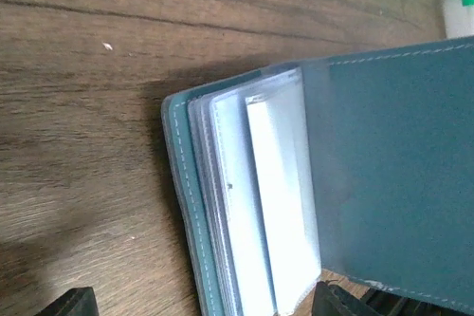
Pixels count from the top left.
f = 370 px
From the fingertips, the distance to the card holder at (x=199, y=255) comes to 0.03 meters.
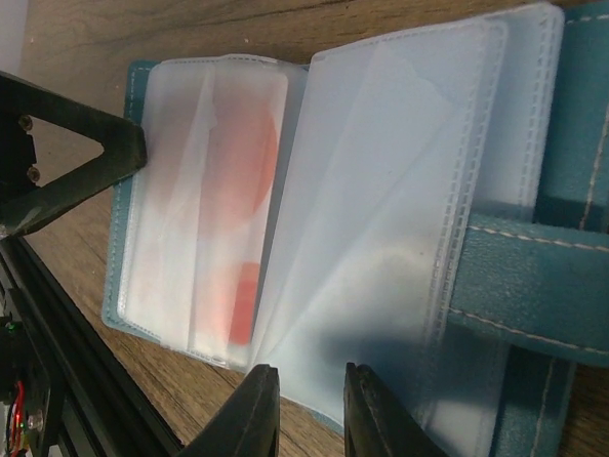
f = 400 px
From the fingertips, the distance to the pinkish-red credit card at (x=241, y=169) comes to 0.07 meters.
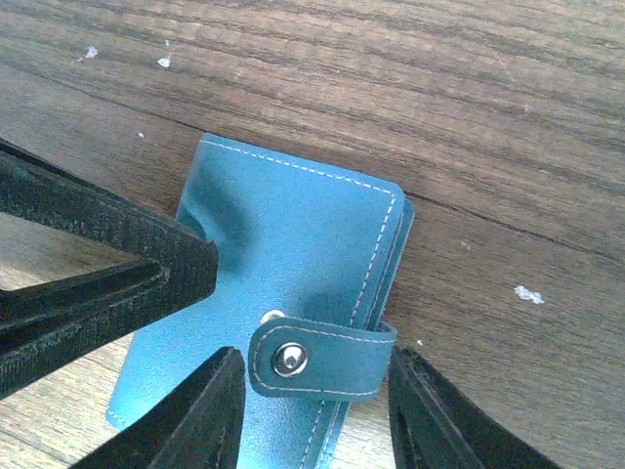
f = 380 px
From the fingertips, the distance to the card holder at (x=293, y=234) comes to 0.04 meters.
